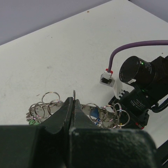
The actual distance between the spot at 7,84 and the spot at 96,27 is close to 48.9 cm.
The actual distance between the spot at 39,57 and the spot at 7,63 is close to 13.5 cm.
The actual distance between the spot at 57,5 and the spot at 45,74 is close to 36.8 cm.
